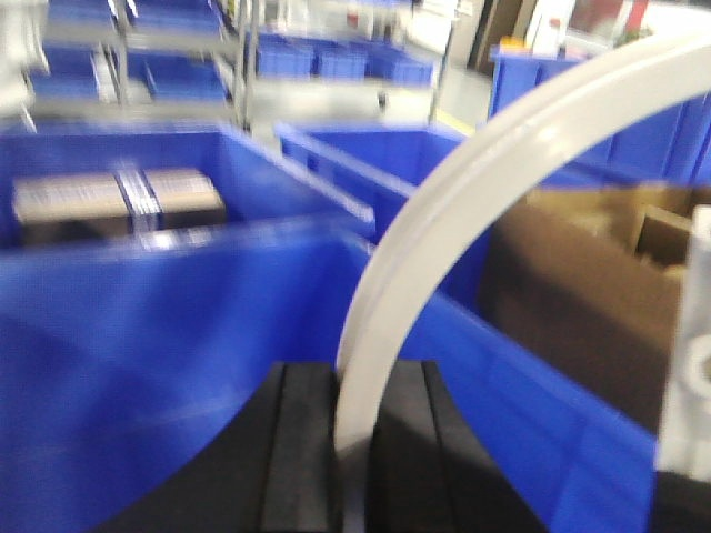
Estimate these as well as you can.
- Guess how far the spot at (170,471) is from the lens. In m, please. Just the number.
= 0.432
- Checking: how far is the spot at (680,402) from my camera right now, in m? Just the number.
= 0.140
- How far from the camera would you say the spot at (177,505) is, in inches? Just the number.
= 2.6
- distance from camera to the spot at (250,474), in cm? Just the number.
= 7.6
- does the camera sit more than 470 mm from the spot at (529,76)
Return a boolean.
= true
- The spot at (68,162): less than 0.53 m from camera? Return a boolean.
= false
